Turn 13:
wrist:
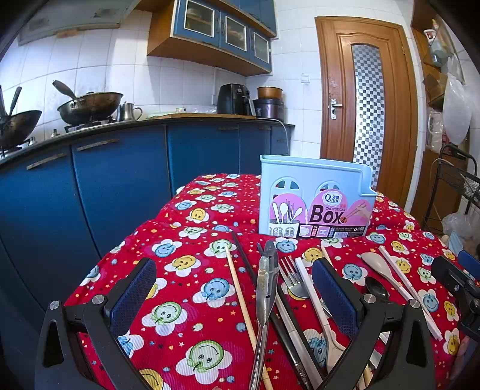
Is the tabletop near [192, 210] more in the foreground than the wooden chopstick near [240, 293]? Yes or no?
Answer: no
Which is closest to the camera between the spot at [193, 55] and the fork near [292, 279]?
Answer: the fork near [292, 279]
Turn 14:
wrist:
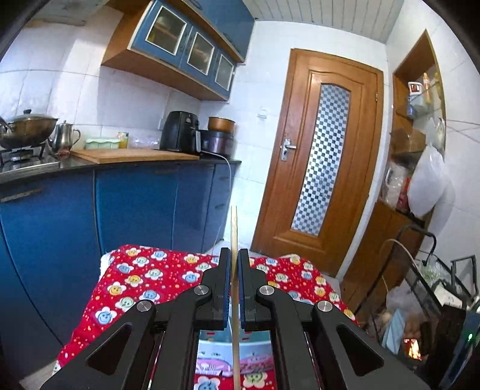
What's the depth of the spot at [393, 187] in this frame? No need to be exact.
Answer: 90 cm
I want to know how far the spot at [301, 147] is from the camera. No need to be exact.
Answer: 136 cm
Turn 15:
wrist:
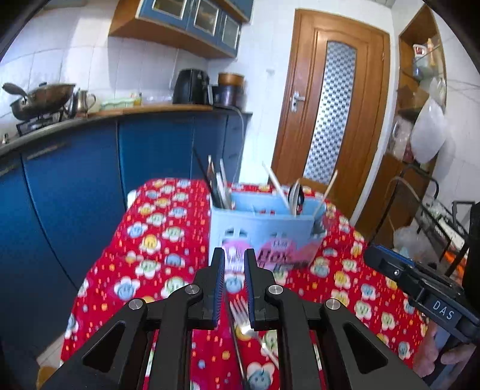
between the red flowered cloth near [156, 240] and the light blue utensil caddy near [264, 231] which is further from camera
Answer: the red flowered cloth
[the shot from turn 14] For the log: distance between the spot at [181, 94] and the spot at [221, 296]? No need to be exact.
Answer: 167 cm
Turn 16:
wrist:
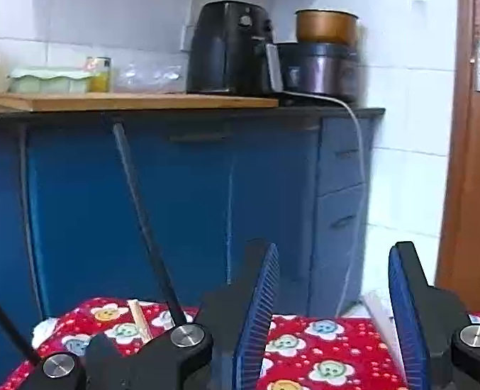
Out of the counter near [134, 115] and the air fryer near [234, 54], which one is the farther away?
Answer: the air fryer
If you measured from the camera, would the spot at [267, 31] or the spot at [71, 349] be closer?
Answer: the spot at [71, 349]
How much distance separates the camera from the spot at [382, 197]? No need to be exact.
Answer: 156 cm
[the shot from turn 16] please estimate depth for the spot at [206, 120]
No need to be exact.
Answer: 88 cm
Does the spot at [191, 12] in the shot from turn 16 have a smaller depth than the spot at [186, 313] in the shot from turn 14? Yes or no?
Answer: no
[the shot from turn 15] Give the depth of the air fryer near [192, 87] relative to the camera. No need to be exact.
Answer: 103 cm
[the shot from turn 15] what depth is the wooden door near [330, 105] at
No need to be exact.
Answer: 120 cm
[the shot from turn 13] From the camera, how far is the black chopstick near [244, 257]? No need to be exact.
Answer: 22 cm
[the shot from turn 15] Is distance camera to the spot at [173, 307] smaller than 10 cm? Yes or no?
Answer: yes
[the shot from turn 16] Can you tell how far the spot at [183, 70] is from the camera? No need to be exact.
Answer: 144 cm
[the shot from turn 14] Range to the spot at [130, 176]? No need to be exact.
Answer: 64 cm
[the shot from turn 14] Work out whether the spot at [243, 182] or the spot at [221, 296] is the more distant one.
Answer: the spot at [243, 182]
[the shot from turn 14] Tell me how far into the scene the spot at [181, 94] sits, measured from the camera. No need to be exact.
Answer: 134 cm
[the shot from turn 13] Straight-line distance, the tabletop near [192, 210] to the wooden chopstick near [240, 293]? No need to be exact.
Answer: 21 cm
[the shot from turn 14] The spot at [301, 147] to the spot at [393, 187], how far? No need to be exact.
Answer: 79 cm
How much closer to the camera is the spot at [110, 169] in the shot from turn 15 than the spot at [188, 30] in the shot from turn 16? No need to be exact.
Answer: 86 cm
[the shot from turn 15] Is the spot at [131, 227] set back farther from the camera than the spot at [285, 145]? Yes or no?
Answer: no
